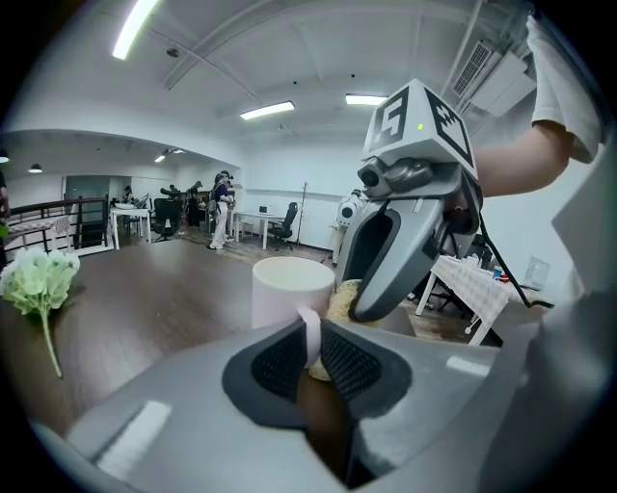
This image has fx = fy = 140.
3D distance between the cup at pixel (290, 293) and the spot at (309, 115) - 3.967 meters.
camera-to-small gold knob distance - Small gold knob not visible.
